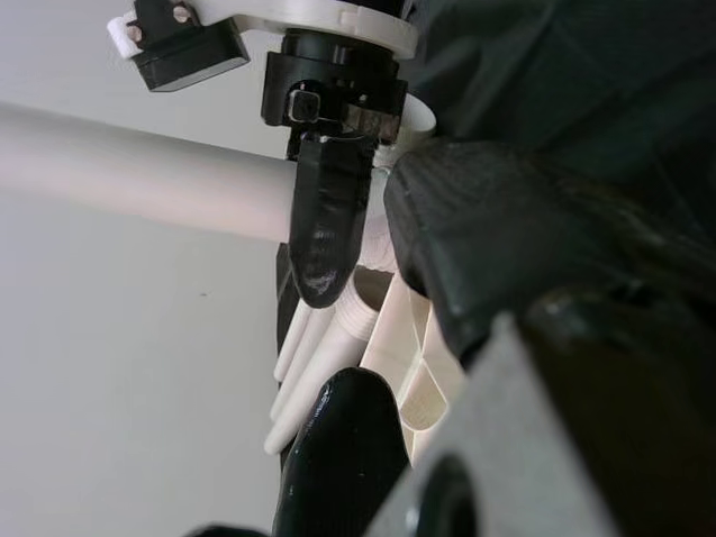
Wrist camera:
I need the actual distance from pixel (589, 233) to pixel (461, 278), not the on-screen one. Report lengths in cm.
1.3 cm.

How far back is pixel (377, 33) relative to pixel (461, 278), as seen by the camera, in cm?
11.7 cm.

Estimate the distance from the camera to pixel (511, 353). Report lengths in cm.
3.8 cm.

For this photo, is pixel (589, 233) or pixel (365, 389) closer to the camera?
Pixel (589, 233).

How much distance separates the camera from pixel (324, 233), in cm?
18.3 cm.

